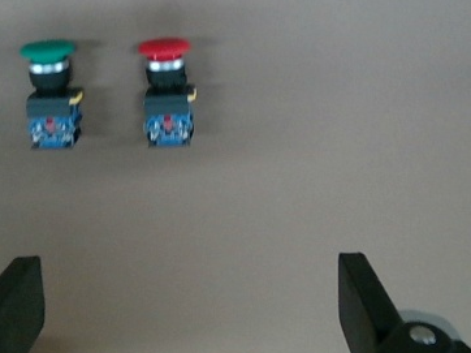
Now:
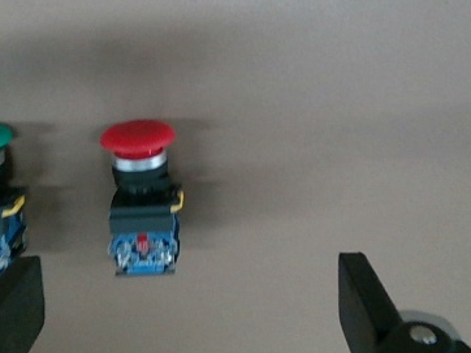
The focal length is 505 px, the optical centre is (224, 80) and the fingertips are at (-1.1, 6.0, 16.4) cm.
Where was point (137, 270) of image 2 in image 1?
[163, 142]
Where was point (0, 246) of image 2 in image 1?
[68, 125]
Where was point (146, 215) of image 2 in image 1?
[170, 102]
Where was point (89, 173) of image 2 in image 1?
[127, 77]
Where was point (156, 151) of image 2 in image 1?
[178, 56]
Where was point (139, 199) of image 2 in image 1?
[165, 91]
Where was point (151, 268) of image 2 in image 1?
[173, 141]
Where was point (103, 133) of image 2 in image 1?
[138, 45]
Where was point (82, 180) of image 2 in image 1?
[123, 81]
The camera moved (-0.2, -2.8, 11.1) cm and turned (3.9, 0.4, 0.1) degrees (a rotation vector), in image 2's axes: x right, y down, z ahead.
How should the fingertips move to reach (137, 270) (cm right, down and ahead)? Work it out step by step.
Same point in image 1: (163, 142)
Lens distortion: small
Without the rotation = (163, 142) rotated by (-3.9, -0.4, -0.1) degrees = (159, 177)
Parallax in y = 177 − 270 = -93 px
Pixels from centre = 177 − 80 = 97 px
Depth = (focal length × move down − pixels from centre × move ahead) / parallax = (505 × (-2.8) − 97 × 11.1) / (-93) = (-1414 − 1076.7) / (-93) = -2490.7 / (-93) = 26.8 cm
Right of the camera = (x − centre x) × depth / focal length = (137 − 224) × 26.8 / 505 = -4.6 cm
Down from the camera = (y − centre y) × depth / focal length = (270 − 80) × 26.8 / 505 = 10.1 cm
From the fingertips = (right, down, depth) − fingertips = (-4.6, 10.1, 26.8) − (-1.1, 6.0, 16.4) = (-3.5, 4.1, 10.4) cm
Would closing now pinch that exact spot? no
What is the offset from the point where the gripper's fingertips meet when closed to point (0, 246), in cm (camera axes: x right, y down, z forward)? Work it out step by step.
Same point in image 1: (68, 125)
Lens distortion: small
Without the rotation = (68, 125) rotated by (-3.9, -0.4, -0.1) degrees = (63, 160)
Parallax in y = 160 − 246 = -86 px
Pixels from centre = 160 − 80 = 80 px
Depth = (focal length × move down − pixels from centre × move ahead) / parallax = (505 × (-2.8) − 80 × 11.1) / (-86) = (-1414 − 888) / (-86) = -2302 / (-86) = 26.8 cm
Right of the camera = (x − centre x) × depth / focal length = (0 − 224) × 26.8 / 505 = -11.9 cm
Down from the camera = (y − centre y) × depth / focal length = (246 − 80) × 26.8 / 505 = 8.8 cm
From the fingertips = (right, down, depth) − fingertips = (-11.9, 8.8, 26.8) − (-1.1, 6.0, 16.4) = (-10.8, 2.8, 10.4) cm
Would closing now pinch that exact spot? no
